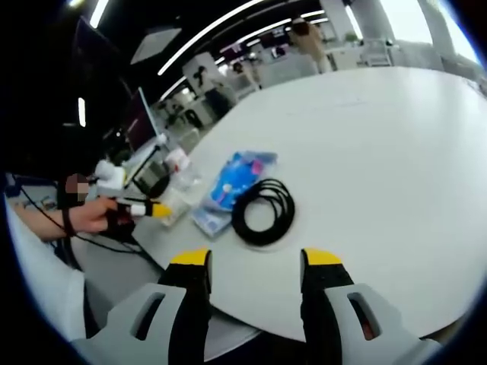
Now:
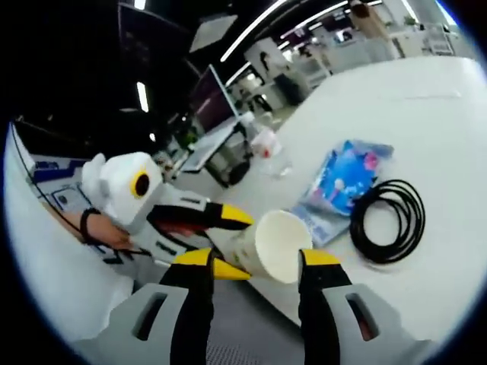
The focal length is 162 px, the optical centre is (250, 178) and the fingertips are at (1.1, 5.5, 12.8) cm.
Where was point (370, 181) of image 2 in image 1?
[251, 183]
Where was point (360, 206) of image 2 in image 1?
[240, 203]
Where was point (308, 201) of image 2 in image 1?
[204, 203]
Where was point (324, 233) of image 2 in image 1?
[215, 225]
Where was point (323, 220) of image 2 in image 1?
[215, 216]
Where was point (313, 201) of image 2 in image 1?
[206, 203]
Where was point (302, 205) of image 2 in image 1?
[201, 207]
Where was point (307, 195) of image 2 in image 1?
[205, 199]
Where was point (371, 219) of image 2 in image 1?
[252, 212]
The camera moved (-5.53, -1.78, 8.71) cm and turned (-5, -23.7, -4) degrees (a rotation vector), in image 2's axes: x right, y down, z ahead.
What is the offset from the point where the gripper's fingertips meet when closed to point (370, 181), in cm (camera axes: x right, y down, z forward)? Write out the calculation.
Same point in image 1: (251, 183)
Lens distortion: too large to triangulate
Depth ~ 20.6 cm
Right of the camera ~ 19.0 cm
Down from the camera ~ 0.4 cm
Offset = (right, down, depth) - fingertips = (19.0, 0.4, 20.6) - (1.1, 5.5, 12.8) = (17.9, -5.1, 7.8) cm
Between the fingers? no
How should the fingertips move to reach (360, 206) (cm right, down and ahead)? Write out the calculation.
Same point in image 1: (240, 203)
Lens distortion: too large to triangulate
Depth ~ 18.2 cm
Right of the camera ~ 15.0 cm
Down from the camera ~ 3.8 cm
Offset = (right, down, depth) - fingertips = (15.0, 3.8, 18.2) - (1.1, 5.5, 12.8) = (13.9, -1.7, 5.4) cm
Between the fingers? no
